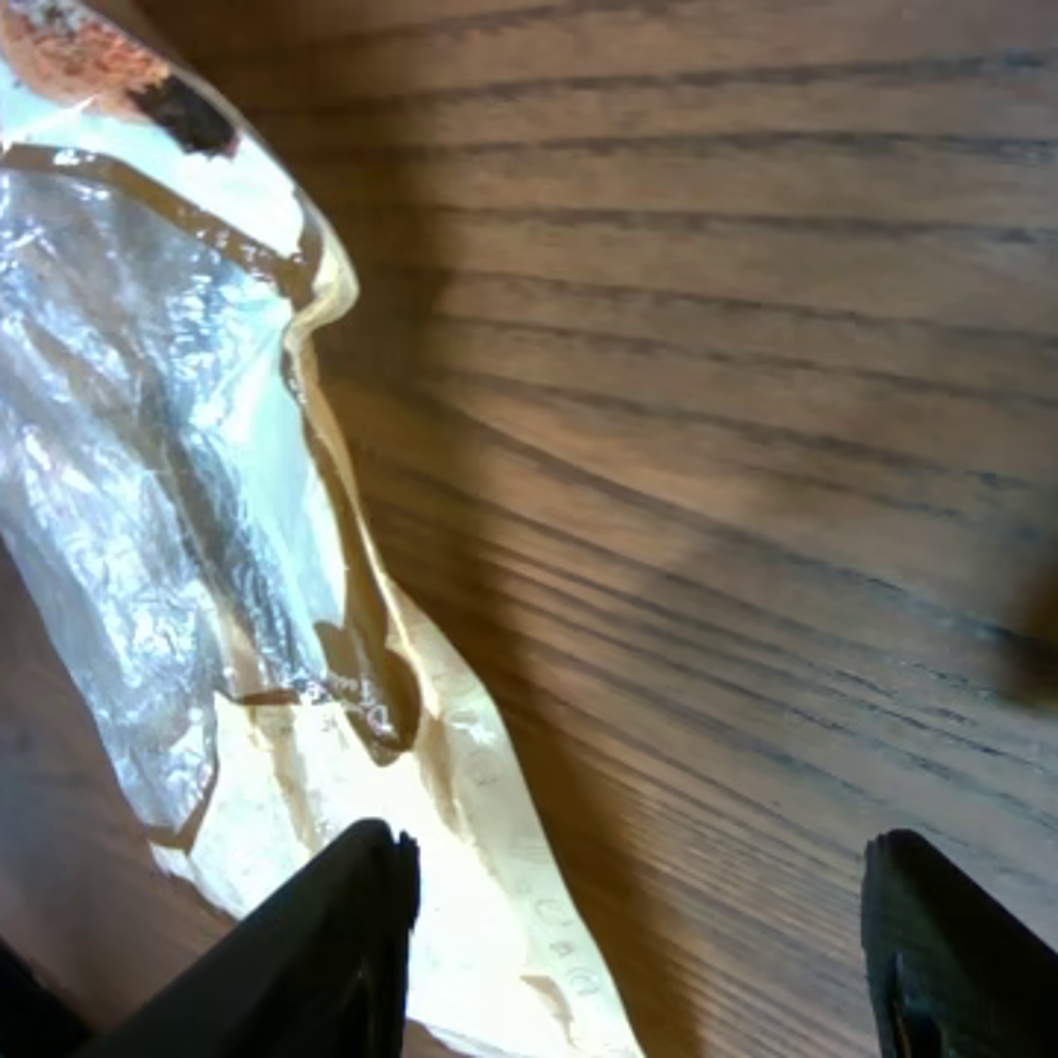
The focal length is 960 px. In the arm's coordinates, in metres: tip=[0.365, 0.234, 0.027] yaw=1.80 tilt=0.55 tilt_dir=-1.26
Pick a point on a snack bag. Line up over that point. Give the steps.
Snack bag: at (89, 260)
Going straight down, the gripper lands at: (799, 695)
Offset right in the image ≈ -0.093 m
Offset up in the image ≈ 0.048 m
Image right, in the arm's axes = (cos(yaw), sin(yaw)) = (cos(1.80), sin(1.80)) = (-0.227, 0.974)
Image up, in the arm's axes = (-sin(yaw), cos(yaw)) = (-0.974, -0.227)
Move = offset right × image right + offset up × image up = -0.093 × (-0.227, 0.974) + 0.048 × (-0.974, -0.227) = (-0.026, -0.101) m
Target = tip + move = (0.365, 0.234) + (-0.026, -0.101) = (0.339, 0.133) m
Distance to move = √((-0.026)² + (-0.101)²) = 0.104 m
Lined up before the move (within 0.02 m)? 0.104 ≥ 0.02, so no
